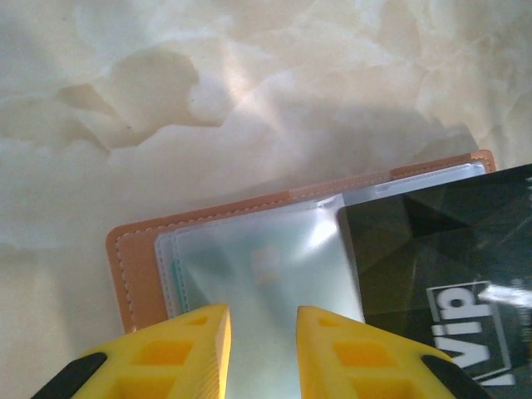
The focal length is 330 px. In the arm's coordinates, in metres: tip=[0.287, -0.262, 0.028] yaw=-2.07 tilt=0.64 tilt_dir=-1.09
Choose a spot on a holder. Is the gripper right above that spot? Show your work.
Holder: at (274, 250)
Spot straight below the gripper: (255, 315)
Gap right in the picture ≈ 0.005 m
Gap up in the picture ≈ 0.020 m
Picture right, in the arm's axes = (cos(yaw), sin(yaw)) = (cos(-2.07), sin(-2.07)) = (-0.479, -0.878)
Picture up, in the arm's axes = (-sin(yaw), cos(yaw)) = (0.878, -0.479)
Move = gap right * picture right + gap up * picture up = 0.005 * (-0.479, -0.878) + 0.020 * (0.878, -0.479) = (0.015, -0.014) m
New position = tip + move = (0.287, -0.262) + (0.015, -0.014) = (0.302, -0.276) m
Distance to move = sqrt(0.015^2 + (-0.014)^2) = 0.021 m
Lined up (within 0.02 m)? 0.021 >= 0.02, so no
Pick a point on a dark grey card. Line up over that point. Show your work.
Dark grey card: at (440, 266)
Spot straight below the gripper: (255, 315)
Gap right in the picture ≈ 0.047 m
Gap up in the picture ≈ 0.016 m
Picture right, in the arm's axes = (cos(yaw), sin(yaw)) = (cos(-2.07), sin(-2.07)) = (-0.479, -0.878)
Picture up, in the arm's axes = (-sin(yaw), cos(yaw)) = (0.878, -0.479)
Move = gap right * picture right + gap up * picture up = 0.047 * (-0.479, -0.878) + 0.016 * (0.878, -0.479) = (-0.008, -0.049) m
New position = tip + move = (0.287, -0.262) + (-0.008, -0.049) = (0.279, -0.311) m
Distance to move = sqrt((-0.008)^2 + (-0.049)^2) = 0.050 m
Lined up before moving (within 0.02 m)? 0.050 >= 0.02, so no
